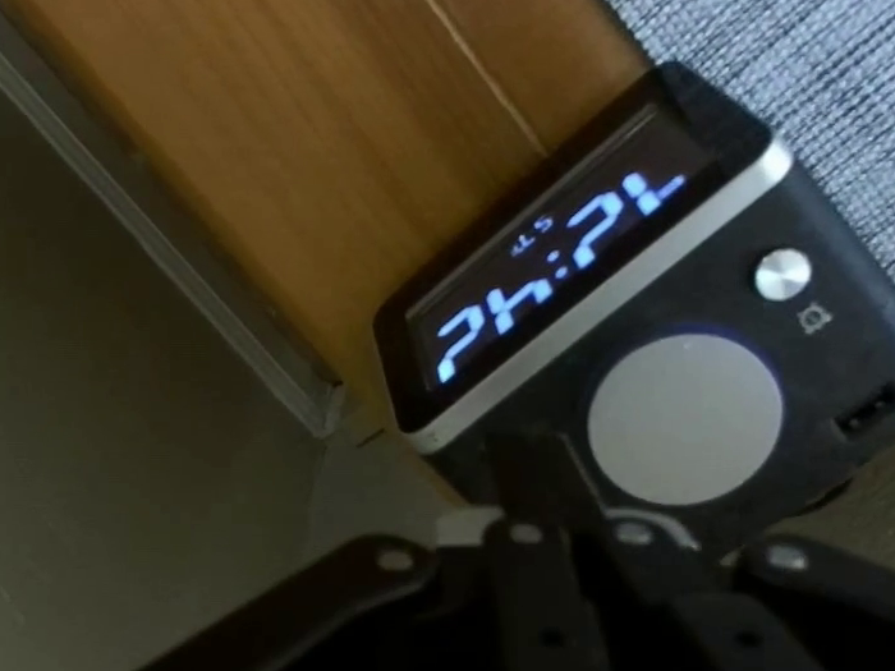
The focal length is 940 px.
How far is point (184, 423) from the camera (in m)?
0.689
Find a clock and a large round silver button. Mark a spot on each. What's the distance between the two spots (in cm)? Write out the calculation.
Clock: at (458, 295), depth ≈ 23.5 cm
Large round silver button: at (685, 419), depth ≈ 19.5 cm
Gap in the image plane ≈ 5.2 cm
Depth gap = 23.5 − 19.5 = 4.0 cm
Total distance = √(gap in the image plane² + depth gap²) = √(5.2² + 4.0²) = 6.6 cm
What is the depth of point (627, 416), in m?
0.197
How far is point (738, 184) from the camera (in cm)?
18.0
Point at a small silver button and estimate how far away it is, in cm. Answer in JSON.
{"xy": [783, 276], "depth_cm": 18.4}
